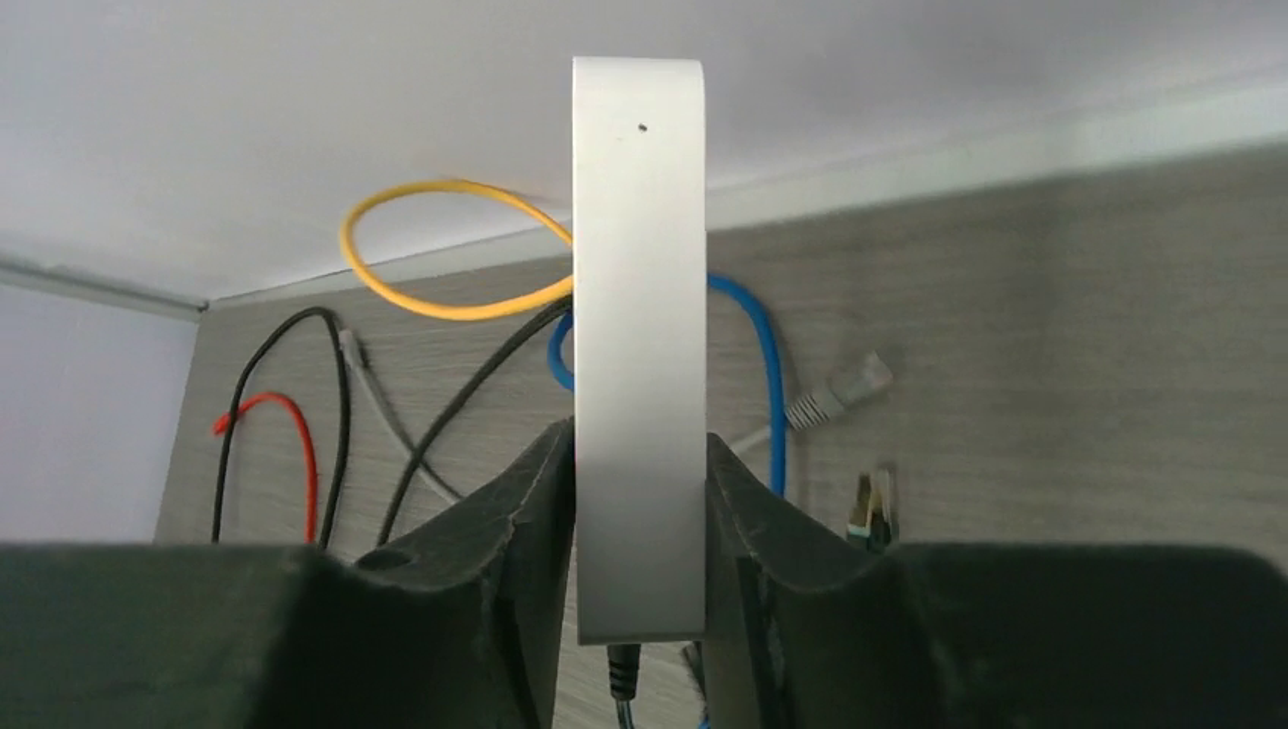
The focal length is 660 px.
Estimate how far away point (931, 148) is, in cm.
26.1
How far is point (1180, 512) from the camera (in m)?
0.20
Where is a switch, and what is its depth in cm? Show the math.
Position in the image: (638, 304)
Edge pixels: (637, 59), (644, 640)
Span in the image = sqrt((644 - 637)^2 + (640 - 59)^2) = 581 px
Physical span: about 10.2 cm
Depth = focal length * physical span / span in the image = 660 * 10.2 / 581 = 11.6 cm
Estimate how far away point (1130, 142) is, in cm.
22.3
